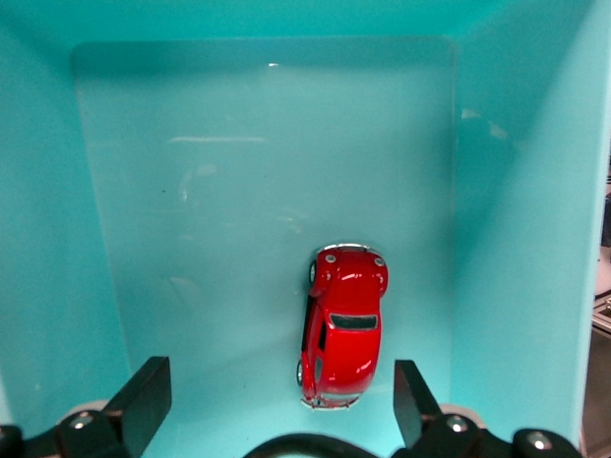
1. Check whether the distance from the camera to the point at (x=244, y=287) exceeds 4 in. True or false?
True.
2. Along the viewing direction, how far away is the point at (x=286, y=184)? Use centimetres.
22.5 cm.
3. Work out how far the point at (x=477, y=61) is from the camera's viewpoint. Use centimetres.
21.2 cm.
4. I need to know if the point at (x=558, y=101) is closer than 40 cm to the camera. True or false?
True.
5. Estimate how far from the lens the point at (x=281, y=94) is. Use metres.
0.213 m.
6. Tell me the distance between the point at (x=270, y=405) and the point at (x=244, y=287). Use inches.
3.4 in.
